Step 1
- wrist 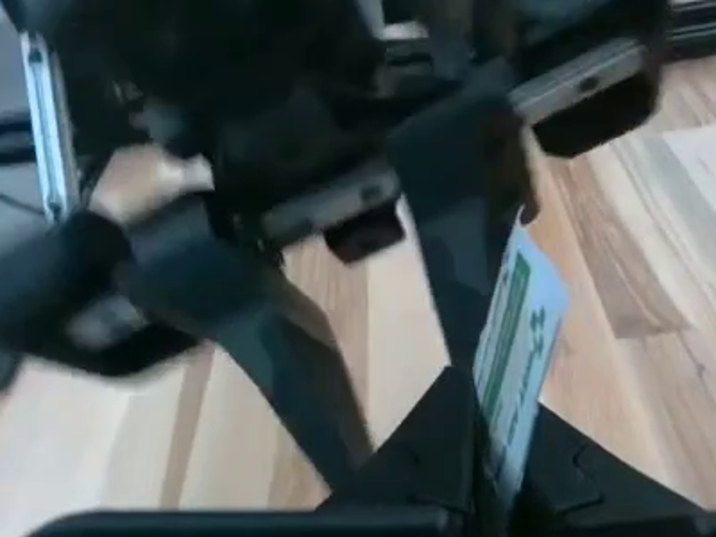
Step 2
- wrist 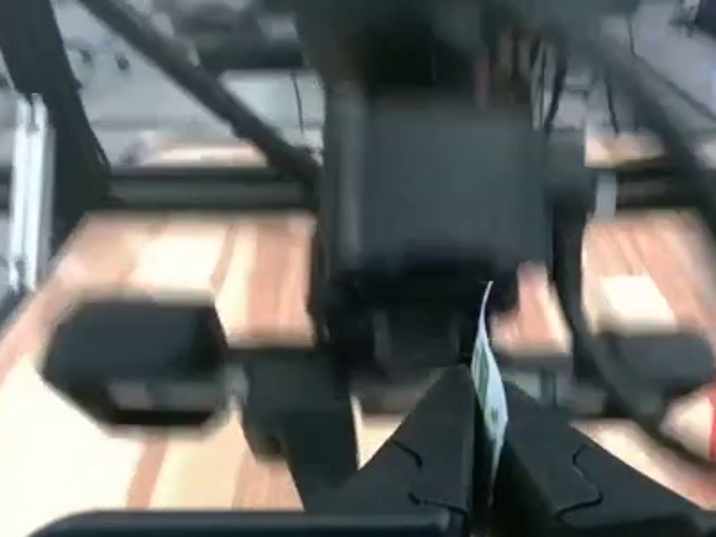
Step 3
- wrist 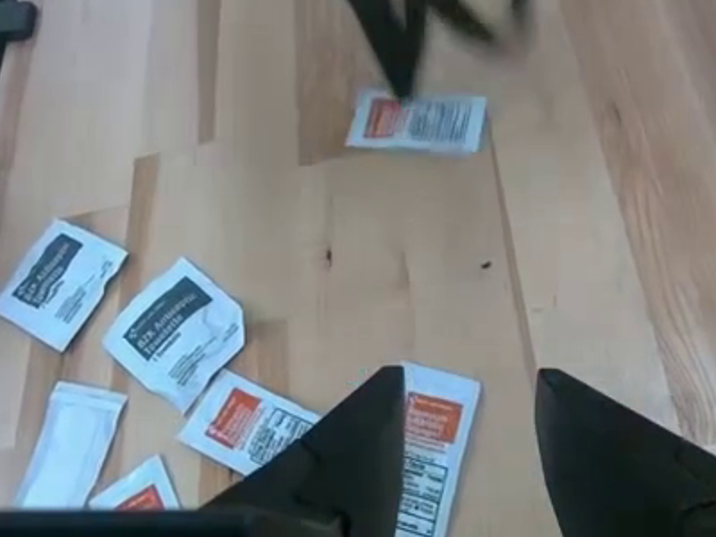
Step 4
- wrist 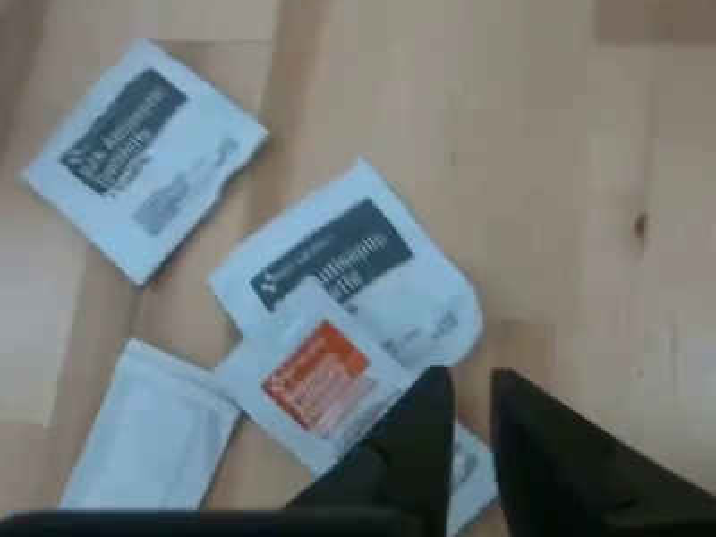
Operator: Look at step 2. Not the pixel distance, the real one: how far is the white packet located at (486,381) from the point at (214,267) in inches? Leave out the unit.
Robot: 16.7
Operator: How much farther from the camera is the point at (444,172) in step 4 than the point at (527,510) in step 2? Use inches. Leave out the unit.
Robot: 3.1
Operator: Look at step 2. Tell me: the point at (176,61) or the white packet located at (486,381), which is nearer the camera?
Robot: white packet located at (486,381)
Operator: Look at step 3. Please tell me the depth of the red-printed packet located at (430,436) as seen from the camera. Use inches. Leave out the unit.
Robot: 8.2
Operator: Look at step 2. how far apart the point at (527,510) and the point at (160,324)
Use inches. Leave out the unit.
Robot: 4.5
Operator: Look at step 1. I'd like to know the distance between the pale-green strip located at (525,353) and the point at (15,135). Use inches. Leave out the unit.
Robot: 24.4
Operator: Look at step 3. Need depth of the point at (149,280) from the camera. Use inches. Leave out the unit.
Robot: 10.7
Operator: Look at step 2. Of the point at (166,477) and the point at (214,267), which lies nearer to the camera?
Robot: point at (166,477)
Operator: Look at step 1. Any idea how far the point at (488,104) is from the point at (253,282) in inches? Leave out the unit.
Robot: 2.8
